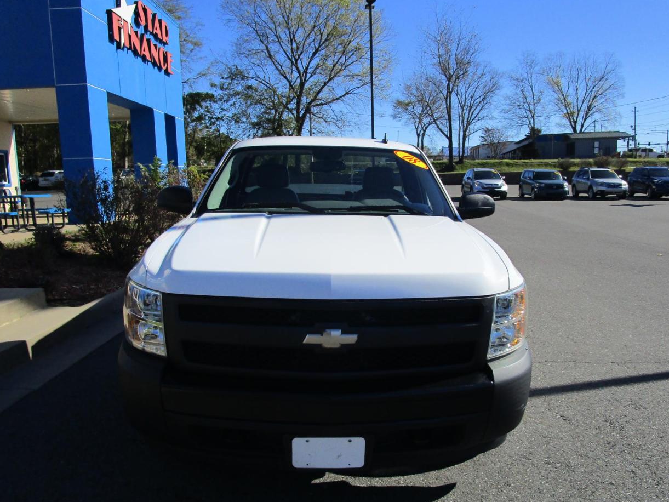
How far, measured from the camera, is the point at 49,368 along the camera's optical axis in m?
4.56

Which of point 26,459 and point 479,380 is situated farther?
point 26,459

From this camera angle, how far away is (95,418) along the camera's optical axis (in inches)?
142

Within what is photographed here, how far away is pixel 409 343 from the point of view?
2.30m

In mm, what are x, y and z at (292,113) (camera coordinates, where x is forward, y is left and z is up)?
(42682, 3123, 10361)

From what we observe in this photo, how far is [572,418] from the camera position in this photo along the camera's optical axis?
11.7 feet

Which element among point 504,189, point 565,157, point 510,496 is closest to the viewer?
point 510,496

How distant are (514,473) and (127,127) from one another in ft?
136

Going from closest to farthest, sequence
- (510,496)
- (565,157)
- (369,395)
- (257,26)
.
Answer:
(369,395), (510,496), (257,26), (565,157)

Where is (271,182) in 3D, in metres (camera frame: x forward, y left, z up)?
(4.12, 0.46, 0.50)

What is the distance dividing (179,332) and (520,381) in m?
1.48

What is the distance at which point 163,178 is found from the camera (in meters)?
12.4

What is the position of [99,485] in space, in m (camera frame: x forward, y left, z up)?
(2.83, 1.19, -1.19)

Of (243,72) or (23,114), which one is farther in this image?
(243,72)

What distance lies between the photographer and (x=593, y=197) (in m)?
28.9

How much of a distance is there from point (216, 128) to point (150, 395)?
4169 centimetres

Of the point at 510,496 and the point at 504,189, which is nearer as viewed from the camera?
the point at 510,496

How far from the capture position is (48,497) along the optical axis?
2.74m

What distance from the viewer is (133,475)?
2931 mm

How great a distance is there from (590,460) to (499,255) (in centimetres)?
130

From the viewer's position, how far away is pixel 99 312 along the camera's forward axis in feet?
20.2

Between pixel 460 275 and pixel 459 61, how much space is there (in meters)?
59.9

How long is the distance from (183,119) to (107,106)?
6559 mm
